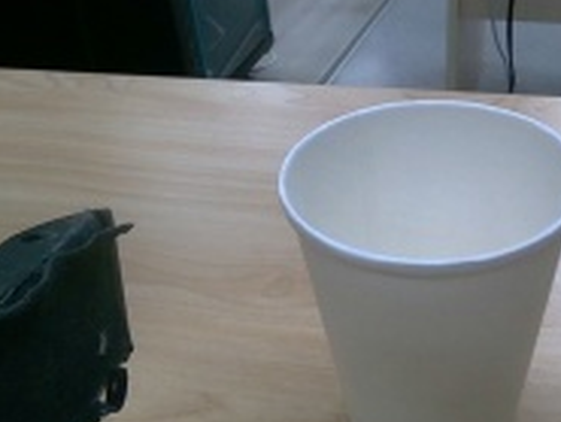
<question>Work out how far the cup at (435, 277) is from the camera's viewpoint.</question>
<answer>Looks like 5.3 inches.</answer>
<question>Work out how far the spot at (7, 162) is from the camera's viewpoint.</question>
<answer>Looks like 15.2 inches.</answer>
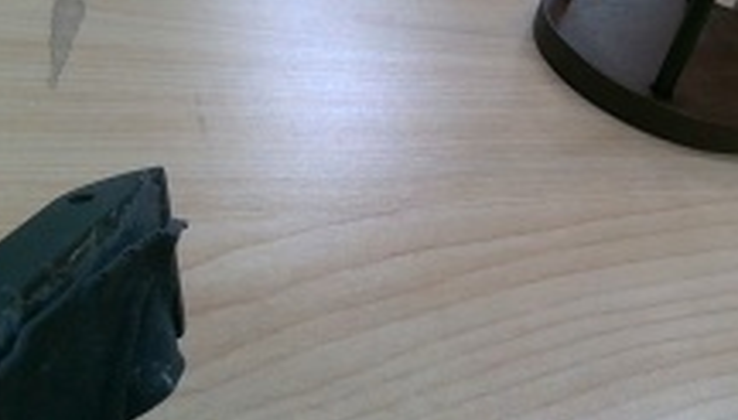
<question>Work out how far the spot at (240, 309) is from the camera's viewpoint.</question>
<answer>Looks like 6.1 inches.</answer>
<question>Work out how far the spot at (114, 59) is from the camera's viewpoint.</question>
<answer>Looks like 8.3 inches.</answer>
